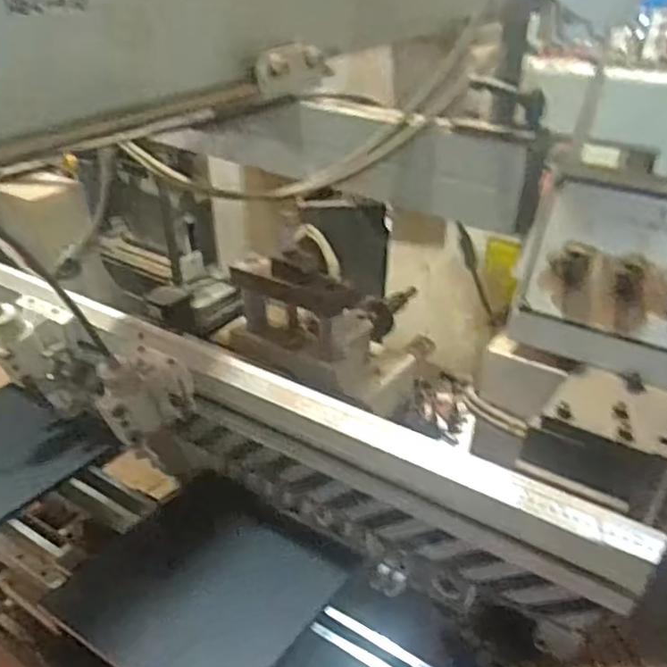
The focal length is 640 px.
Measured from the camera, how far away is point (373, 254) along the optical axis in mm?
1953

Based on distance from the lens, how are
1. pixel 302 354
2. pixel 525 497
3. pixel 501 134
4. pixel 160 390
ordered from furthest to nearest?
pixel 302 354 → pixel 160 390 → pixel 501 134 → pixel 525 497

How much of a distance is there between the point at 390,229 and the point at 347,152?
1.233 m

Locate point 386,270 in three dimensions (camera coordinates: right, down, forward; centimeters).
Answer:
(16.3, -16.2, 199.8)

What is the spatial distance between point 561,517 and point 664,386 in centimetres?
14.7

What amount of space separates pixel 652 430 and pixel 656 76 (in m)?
0.633

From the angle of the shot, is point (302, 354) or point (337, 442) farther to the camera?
point (302, 354)

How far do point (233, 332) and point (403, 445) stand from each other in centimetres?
52.6

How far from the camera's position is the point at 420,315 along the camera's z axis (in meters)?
2.024

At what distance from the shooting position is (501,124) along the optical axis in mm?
625

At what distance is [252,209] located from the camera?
61.44 inches

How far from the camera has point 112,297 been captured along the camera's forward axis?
1148 mm

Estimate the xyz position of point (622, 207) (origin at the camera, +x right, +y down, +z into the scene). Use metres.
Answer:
(0.243, -0.096, 0.567)

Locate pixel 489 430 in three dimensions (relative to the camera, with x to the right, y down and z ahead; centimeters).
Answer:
(16.9, 11.1, 68.1)

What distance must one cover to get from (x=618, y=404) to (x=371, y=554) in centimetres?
36.9

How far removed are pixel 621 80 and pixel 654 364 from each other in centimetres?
57.1

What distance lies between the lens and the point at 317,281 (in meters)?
0.961

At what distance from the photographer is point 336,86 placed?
3.955 ft

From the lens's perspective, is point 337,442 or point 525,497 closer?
point 525,497

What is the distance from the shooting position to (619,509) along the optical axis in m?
0.516

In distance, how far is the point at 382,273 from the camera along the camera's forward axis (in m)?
1.995

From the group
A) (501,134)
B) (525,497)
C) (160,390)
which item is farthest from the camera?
(160,390)
